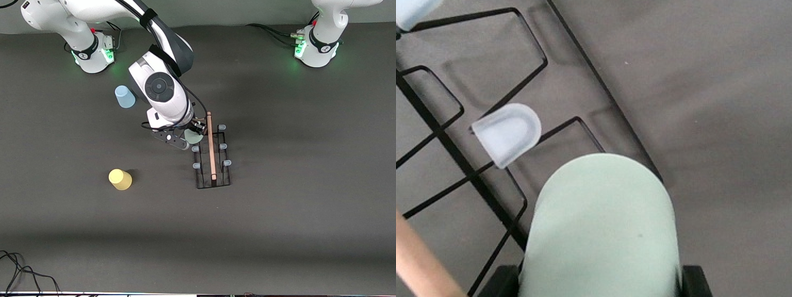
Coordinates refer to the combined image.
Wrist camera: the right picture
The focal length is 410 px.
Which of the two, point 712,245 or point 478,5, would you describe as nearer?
point 478,5

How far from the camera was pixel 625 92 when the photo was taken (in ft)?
1.011

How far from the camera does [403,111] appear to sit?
33.0cm

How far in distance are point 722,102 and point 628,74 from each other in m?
0.073

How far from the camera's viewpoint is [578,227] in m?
0.148

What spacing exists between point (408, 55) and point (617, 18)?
0.521ft

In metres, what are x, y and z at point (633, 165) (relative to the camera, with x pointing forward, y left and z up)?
(0.189, -0.018, -0.008)

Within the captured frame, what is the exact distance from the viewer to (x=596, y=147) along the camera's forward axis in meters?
0.324

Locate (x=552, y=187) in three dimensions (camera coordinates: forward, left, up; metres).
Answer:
(0.182, 0.018, -0.017)

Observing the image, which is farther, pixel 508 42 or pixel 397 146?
pixel 397 146

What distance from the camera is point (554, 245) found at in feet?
0.477

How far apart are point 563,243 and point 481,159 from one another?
21.0 cm

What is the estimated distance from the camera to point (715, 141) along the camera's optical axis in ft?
1.027

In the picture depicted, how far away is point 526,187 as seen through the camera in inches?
13.45

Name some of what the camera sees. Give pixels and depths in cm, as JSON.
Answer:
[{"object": "pale peg", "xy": [508, 132], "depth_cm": 16.1}, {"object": "grey-green cup", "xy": [596, 271], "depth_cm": 12.9}]

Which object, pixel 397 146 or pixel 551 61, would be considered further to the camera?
pixel 397 146

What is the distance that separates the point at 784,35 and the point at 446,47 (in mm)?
245

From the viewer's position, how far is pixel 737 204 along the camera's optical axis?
32.9 cm
